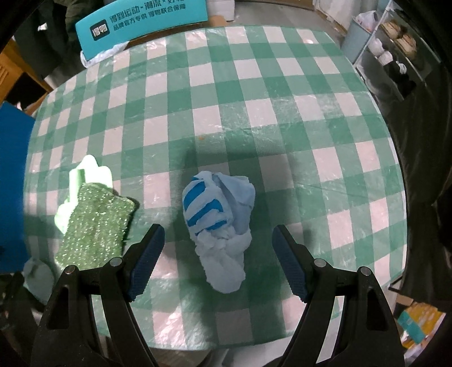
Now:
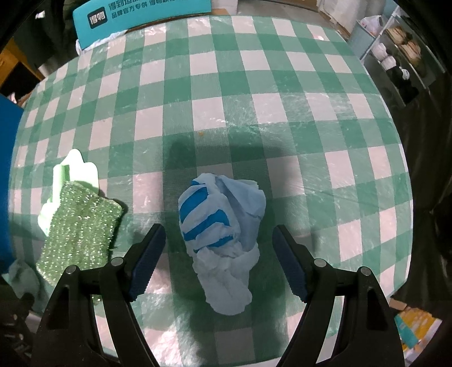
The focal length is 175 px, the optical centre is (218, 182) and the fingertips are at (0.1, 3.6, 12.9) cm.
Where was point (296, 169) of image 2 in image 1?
[286, 165]
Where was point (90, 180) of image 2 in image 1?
[104, 182]
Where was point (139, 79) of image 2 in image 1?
[145, 91]
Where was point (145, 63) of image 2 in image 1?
[149, 76]
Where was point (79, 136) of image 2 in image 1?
[93, 143]
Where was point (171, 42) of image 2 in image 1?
[171, 56]
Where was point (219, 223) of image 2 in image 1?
[215, 210]
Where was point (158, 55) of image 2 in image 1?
[161, 68]
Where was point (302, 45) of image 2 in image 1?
[291, 51]
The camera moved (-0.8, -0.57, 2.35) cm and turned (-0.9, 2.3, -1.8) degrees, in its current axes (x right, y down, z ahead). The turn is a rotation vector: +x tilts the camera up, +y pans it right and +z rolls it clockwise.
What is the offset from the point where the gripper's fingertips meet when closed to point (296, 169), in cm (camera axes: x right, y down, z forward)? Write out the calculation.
Same point in image 1: (286, 165)
Lens distortion: too large to triangulate
Depth by eye ≈ 14.2 cm
Right of the camera ≈ 6.8 cm
Down from the camera ≈ -1.2 cm
From the fingertips = (right, down, depth) - fingertips = (6.8, -1.2, 14.2) - (0.1, 3.6, 12.9) = (6.7, -4.8, 1.3) cm
Between the fingers? no
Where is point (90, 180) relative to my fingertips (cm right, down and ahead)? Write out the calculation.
Same point in image 1: (104, 182)
Lens distortion: too large to triangulate
Depth by eye ≈ 14.3 cm
Right of the camera ≈ -13.1 cm
Down from the camera ≈ -0.2 cm
From the fingertips = (right, down, depth) - fingertips = (-13.1, -0.2, 14.3) - (0.1, 3.6, 12.9) = (-13.2, -3.8, 1.4) cm
Between the fingers? no
